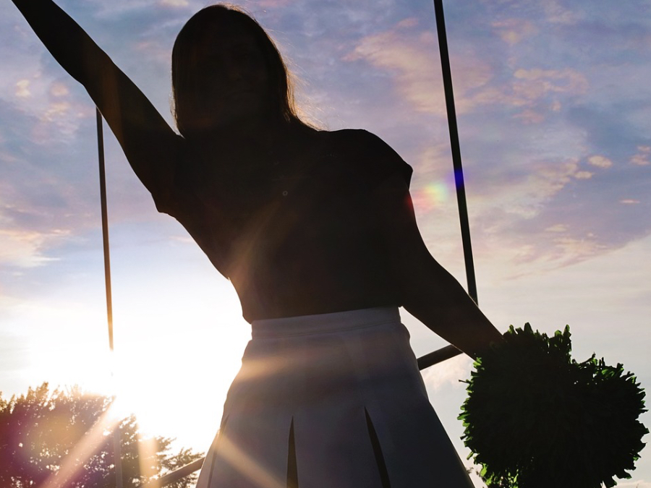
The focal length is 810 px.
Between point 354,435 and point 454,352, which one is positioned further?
point 454,352

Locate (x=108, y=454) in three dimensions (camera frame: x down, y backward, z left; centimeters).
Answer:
(1381, -5240, 1420)

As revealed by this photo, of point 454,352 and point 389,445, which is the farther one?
point 454,352

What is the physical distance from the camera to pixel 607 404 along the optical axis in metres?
1.50

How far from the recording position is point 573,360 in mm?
1563

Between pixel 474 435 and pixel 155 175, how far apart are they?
85cm

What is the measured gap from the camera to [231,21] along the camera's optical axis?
6.03 ft

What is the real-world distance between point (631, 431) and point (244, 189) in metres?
0.87

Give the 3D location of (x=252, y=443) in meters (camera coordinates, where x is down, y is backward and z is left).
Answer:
(0.36, -1.47, 0.13)

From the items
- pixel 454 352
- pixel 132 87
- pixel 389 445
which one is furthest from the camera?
pixel 454 352

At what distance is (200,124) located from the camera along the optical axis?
181 cm

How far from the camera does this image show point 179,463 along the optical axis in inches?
1888

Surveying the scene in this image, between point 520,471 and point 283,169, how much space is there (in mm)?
737

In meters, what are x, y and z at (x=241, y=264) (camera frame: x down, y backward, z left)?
(0.04, -1.64, 0.17)

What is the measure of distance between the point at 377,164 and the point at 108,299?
6.09 m

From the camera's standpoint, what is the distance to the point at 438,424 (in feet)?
4.85

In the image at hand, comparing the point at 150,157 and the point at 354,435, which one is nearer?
the point at 354,435

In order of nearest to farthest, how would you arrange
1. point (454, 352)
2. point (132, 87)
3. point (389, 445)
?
point (389, 445) → point (132, 87) → point (454, 352)

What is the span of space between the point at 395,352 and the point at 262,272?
11.7 inches

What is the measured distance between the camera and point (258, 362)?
1.54 m

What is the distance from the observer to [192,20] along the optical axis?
1.84 meters

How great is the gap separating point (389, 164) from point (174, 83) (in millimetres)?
558

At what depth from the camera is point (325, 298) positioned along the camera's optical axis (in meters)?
1.51
